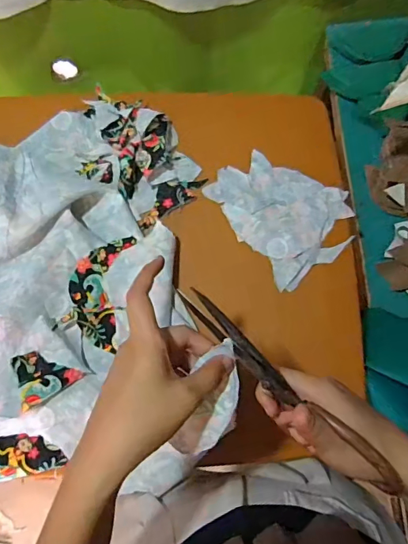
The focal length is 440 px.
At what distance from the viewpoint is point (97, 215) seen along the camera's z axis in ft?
1.84

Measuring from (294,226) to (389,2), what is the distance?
550 mm

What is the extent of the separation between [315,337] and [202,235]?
188 mm

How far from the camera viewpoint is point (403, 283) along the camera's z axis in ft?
2.14

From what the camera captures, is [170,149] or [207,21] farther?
[207,21]

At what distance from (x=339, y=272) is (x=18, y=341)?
0.39 metres

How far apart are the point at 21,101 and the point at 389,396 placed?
806 mm

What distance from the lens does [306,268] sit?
0.56 m

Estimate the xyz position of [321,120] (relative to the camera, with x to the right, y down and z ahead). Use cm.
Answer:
(16.7, -21.7, 63.2)

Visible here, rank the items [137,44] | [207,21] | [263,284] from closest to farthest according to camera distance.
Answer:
[263,284]
[207,21]
[137,44]

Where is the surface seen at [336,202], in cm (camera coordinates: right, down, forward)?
(17.2, -9.1, 57.6)

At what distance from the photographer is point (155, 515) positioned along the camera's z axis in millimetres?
468

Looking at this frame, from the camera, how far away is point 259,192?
0.58 m

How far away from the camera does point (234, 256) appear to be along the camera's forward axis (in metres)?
0.56

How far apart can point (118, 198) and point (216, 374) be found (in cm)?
32.2

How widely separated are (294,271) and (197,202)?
0.15 m

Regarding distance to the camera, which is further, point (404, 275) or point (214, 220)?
point (404, 275)

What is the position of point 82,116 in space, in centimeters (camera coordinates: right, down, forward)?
(-16.5, -21.1, 59.4)

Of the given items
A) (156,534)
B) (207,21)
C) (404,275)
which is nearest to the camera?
(156,534)

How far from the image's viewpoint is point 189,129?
2.258 ft

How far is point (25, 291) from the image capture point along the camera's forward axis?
1.640 feet

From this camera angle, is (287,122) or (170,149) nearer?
(170,149)

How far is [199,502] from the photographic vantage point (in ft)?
1.50
